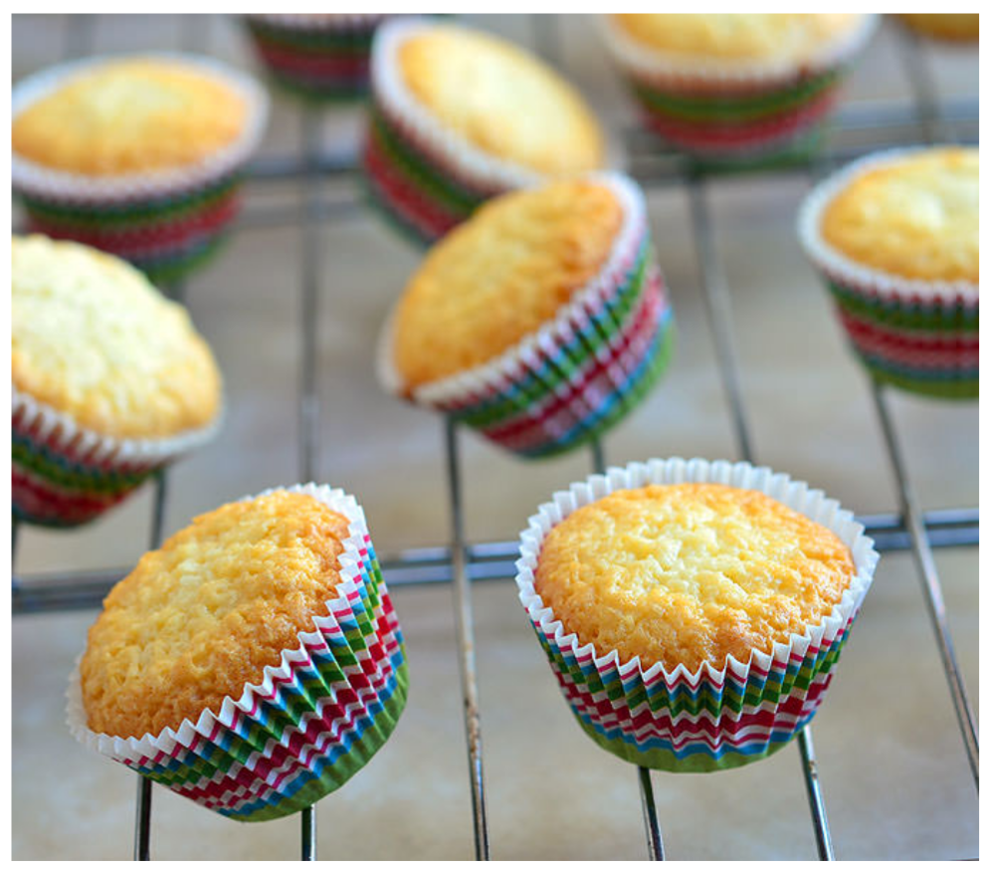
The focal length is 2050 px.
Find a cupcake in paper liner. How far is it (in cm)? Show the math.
Location: (693, 605)
Edges: (525, 608), (860, 605)
Apparent size = √((860 - 525)² + (608 - 605)²) = 335 px
True size ≈ 6.5 cm
Depth = focal length × true size / apparent size = 2050 × 6.5 / 335 = 39.8 cm
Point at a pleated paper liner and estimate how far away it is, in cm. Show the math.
Location: (704, 694)
Edges: (561, 682), (866, 592)
Apparent size = √((866 - 561)² + (682 - 592)²) = 318 px
True size ≈ 6.2 cm
Depth = focal length × true size / apparent size = 2050 × 6.2 / 318 = 40.0 cm
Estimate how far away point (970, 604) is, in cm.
51.2
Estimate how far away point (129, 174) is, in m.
0.53
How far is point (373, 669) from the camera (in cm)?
40.7
